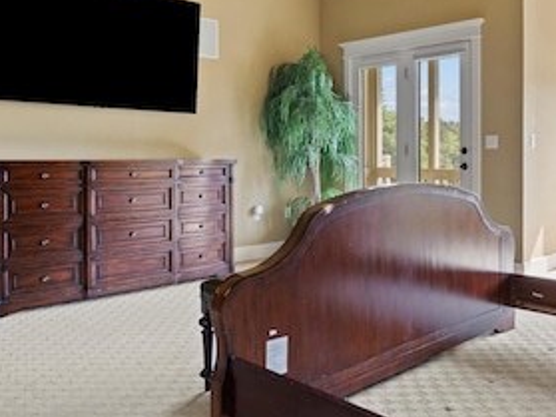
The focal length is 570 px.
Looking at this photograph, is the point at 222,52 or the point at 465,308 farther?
the point at 222,52

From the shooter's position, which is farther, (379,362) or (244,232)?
(244,232)

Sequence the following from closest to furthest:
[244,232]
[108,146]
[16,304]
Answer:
[16,304], [108,146], [244,232]

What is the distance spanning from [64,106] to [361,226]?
3.04 m

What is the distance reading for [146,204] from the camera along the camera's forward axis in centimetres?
437

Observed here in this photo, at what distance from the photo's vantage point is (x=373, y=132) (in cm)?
568

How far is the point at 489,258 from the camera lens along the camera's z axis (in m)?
2.95

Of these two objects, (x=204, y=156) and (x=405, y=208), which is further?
(x=204, y=156)

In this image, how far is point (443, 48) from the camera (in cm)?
486

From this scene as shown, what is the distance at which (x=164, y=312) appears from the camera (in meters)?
3.90

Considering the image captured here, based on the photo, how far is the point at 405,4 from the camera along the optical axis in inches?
203

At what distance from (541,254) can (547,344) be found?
1.94 m

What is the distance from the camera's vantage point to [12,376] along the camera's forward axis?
2923 mm

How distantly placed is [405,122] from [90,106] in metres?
2.72

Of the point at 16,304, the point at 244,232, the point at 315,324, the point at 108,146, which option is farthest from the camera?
the point at 244,232

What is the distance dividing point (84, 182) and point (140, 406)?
1989 mm

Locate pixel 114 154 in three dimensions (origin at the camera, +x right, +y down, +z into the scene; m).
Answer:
(-1.26, -0.45, 4.80)

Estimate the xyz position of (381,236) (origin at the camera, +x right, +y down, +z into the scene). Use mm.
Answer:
(453, 113, 2409)

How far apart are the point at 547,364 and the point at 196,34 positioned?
149 inches

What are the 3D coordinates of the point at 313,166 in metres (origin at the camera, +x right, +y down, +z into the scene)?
(0.38, -0.41, 5.49)

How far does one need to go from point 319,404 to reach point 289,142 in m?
3.99

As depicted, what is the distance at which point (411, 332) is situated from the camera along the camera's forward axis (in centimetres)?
260

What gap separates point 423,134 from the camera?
518 cm
